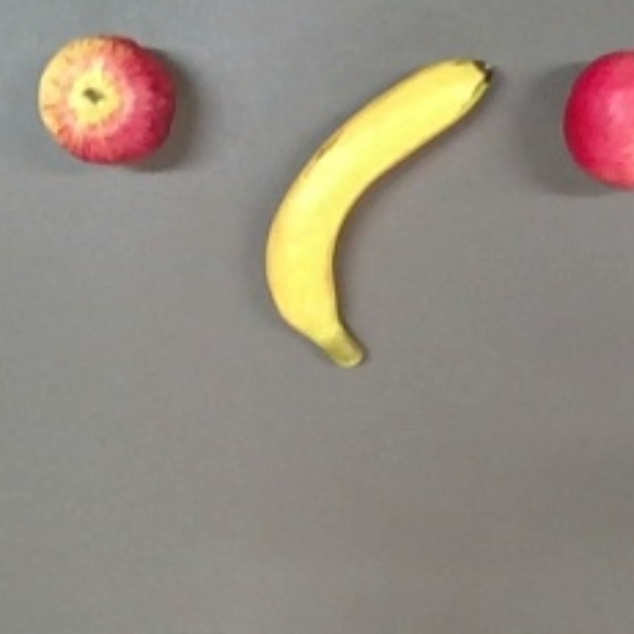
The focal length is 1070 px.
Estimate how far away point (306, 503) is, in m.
0.672
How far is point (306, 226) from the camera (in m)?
0.606
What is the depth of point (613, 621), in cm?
67.4
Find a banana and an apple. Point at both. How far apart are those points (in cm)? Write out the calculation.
Banana: at (421, 105), depth ≈ 59.0 cm
Apple: at (105, 83), depth ≈ 56.9 cm
Difference across the image ≈ 17.0 cm
Depth difference = 59.0 − 56.9 = 2.1 cm
Distance = √(difference across the image² + depth difference²) = √(17.0² + 2.1²) = 17.1 cm
